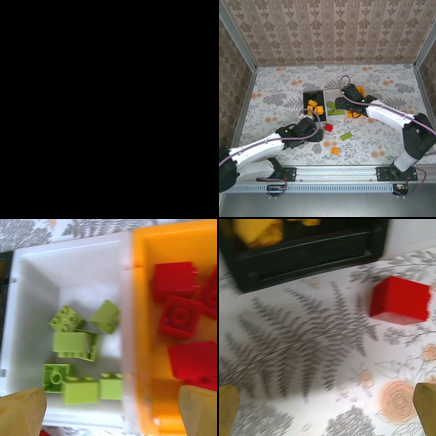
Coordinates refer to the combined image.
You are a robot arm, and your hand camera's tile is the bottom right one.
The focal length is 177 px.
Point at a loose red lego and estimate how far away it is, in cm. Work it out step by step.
Location: (399, 300)
Edge pixels: (372, 294), (427, 307)
Size in pixels = sqrt((427 - 372)^2 + (307 - 294)^2) = 57 px
Physical size ≈ 4.8 cm
Distance from the camera = focal length * physical size / size in pixels = 177 * 4.8 / 57 = 14.9 cm
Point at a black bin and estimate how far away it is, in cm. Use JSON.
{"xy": [298, 255], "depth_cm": 12.6}
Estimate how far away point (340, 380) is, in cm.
16.0
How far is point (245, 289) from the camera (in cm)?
12.7
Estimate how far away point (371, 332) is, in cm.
16.9
